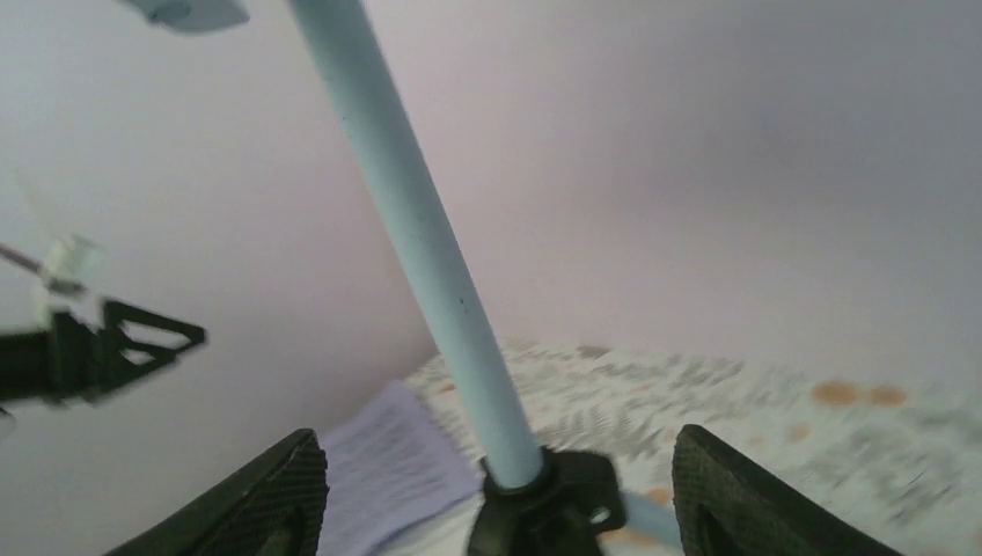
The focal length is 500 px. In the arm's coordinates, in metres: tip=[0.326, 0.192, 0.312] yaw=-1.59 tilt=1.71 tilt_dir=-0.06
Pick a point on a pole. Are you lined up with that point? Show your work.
Pole: pixel (430, 256)
Where the gripper would land, going straight down: below the picture
Error right in the picture ≈ -0.014 m
Error up in the picture ≈ 0.064 m
Picture right, in the arm's axes = (cos(yaw), sin(yaw)) = (cos(-1.59), sin(-1.59)) = (-0.019, -1.000)
Picture up, in the arm's axes = (-sin(yaw), cos(yaw)) = (1.000, -0.019)
Move = error right × picture right + error up × picture up = -0.014 × (-0.019, -1.000) + 0.064 × (1.000, -0.019) = (0.064, 0.013) m
Goal = tip + move = (0.326, 0.192) + (0.064, 0.013) = (0.390, 0.205) m
Distance to move = √(0.064² + 0.013²) = 0.065 m
Lined up (within 0.02 m)? 0.065 ≥ 0.02, so no
